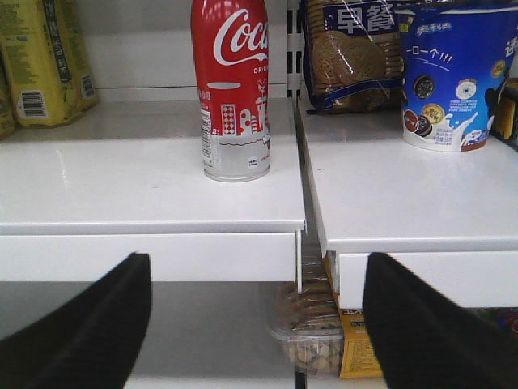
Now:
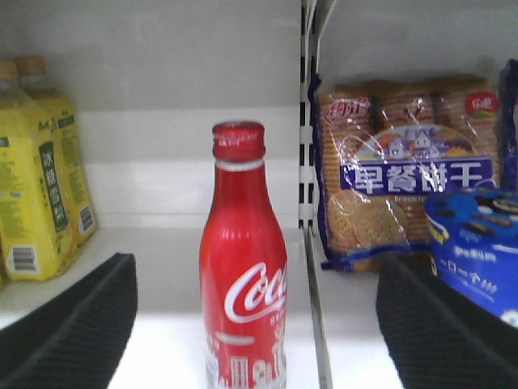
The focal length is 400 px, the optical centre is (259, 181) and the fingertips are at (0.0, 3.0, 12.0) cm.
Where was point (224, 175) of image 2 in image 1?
out of view
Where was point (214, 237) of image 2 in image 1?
out of view
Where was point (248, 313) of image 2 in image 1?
[234, 58]
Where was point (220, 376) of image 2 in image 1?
[212, 127]
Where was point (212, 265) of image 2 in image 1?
[203, 18]
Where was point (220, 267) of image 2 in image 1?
[209, 16]
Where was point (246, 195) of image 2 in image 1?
out of view
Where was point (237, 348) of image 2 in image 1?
[225, 93]
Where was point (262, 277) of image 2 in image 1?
[245, 23]
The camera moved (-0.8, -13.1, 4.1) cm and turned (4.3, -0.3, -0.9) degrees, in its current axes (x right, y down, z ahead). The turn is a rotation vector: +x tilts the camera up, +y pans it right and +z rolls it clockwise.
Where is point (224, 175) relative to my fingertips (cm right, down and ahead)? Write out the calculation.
In image 1: out of view, so can't triangulate
Estimated depth ≈ 20.7 cm
Right of the camera = (x − centre x) × depth / focal length = (224 − 259) × 20.7 / 400 = -1.8 cm
Down from the camera = (y − centre y) × depth / focal length = (175 − 181) × 20.7 / 400 = -0.3 cm
Offset = (right, down, depth) − fingertips = (-1.8, -0.3, 20.7) − (0.0, 3.0, 12.0) = (-1.8, -3.3, 8.7) cm
Between the fingers? no
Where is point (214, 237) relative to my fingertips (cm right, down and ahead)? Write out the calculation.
In image 1: out of view, so can't triangulate
Estimated depth ≈ 21.7 cm
Right of the camera = (x − centre x) × depth / focal length = (214 − 259) × 21.7 / 400 = -2.4 cm
Down from the camera = (y − centre y) × depth / focal length = (237 − 181) × 21.7 / 400 = 3.0 cm
Offset = (right, down, depth) − fingertips = (-2.4, 3.0, 21.7) − (0.0, 3.0, 12.0) = (-2.4, 0.0, 9.7) cm
Between the fingers? no
